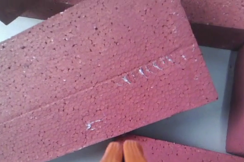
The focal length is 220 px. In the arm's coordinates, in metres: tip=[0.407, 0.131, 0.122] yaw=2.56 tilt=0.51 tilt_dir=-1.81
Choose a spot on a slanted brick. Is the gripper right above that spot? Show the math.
Slanted brick: at (89, 77)
Going straight down, the gripper lands at: (140, 144)
Gap right in the picture ≈ -0.041 m
Gap up in the picture ≈ 0.059 m
Picture right, in the arm's axes = (cos(yaw), sin(yaw)) = (cos(2.56), sin(2.56)) = (-0.836, 0.549)
Picture up, in the arm's axes = (-sin(yaw), cos(yaw)) = (-0.549, -0.836)
Move = gap right * picture right + gap up * picture up = -0.041 * (-0.836, 0.549) + 0.059 * (-0.549, -0.836) = (0.002, -0.072) m
Goal = tip + move = (0.407, 0.131) + (0.002, -0.072) = (0.409, 0.059) m
Length of the move = sqrt(0.002^2 + (-0.072)^2) = 0.072 m
Lined up (within 0.02 m)? 0.072 >= 0.02, so no
